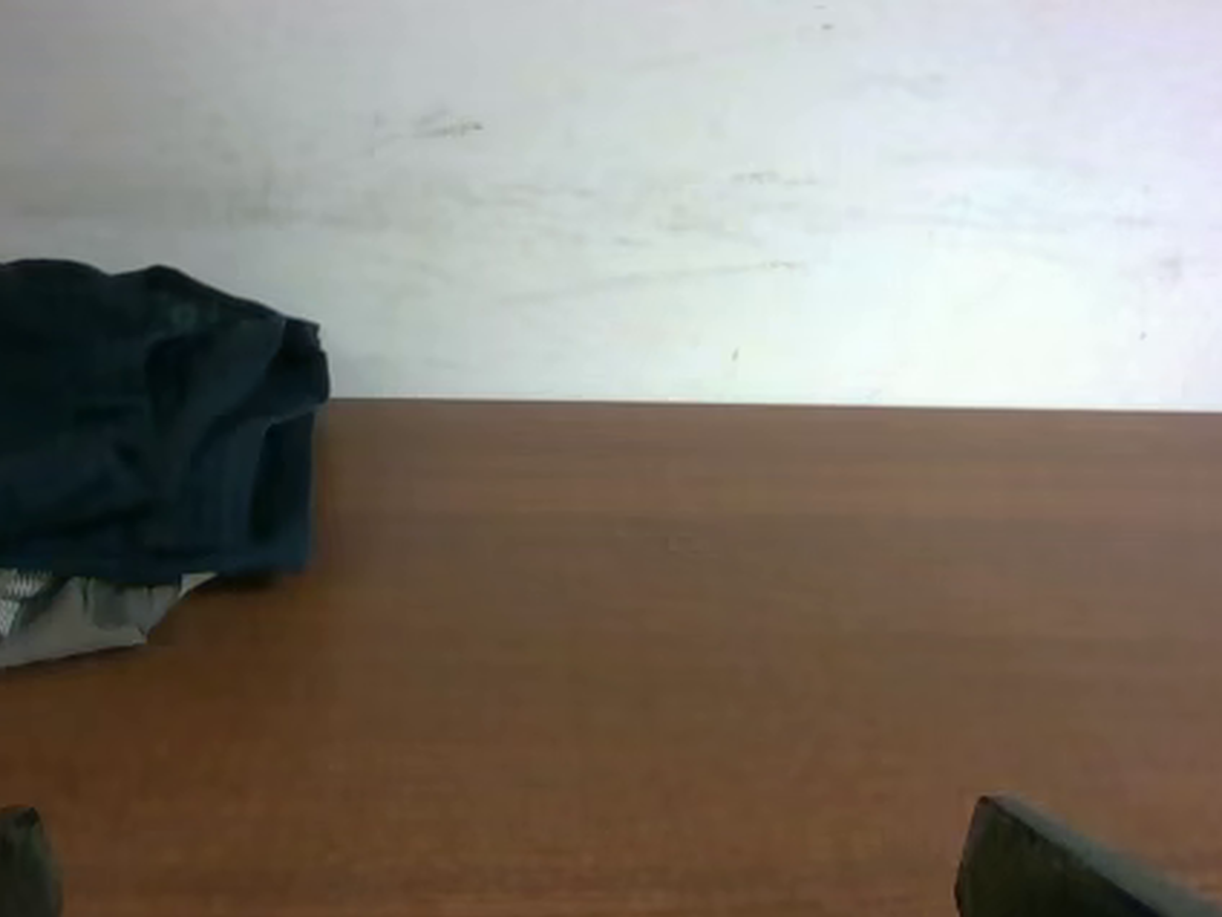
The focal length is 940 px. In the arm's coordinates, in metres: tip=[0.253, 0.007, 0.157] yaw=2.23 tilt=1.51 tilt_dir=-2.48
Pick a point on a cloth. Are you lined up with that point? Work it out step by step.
Cloth: at (125, 477)
Spot straight below the gripper: below the image
Error right in the image ≈ -0.155 m
Error up in the image ≈ 0.264 m
Image right, in the arm's axes = (cos(yaw), sin(yaw)) = (cos(2.23), sin(2.23)) = (-0.612, 0.790)
Image up, in the arm's axes = (-sin(yaw), cos(yaw)) = (-0.790, -0.612)
Move = error right * image right + error up * image up = -0.155 * (-0.612, 0.790) + 0.264 * (-0.790, -0.612) = (-0.114, -0.284) m
Goal = tip + move = (0.253, 0.007) + (-0.114, -0.284) = (0.139, -0.277) m
Length of the move = sqrt((-0.114)^2 + (-0.284)^2) = 0.306 m
Lined up (within 0.02 m)? 0.306 >= 0.02, so no
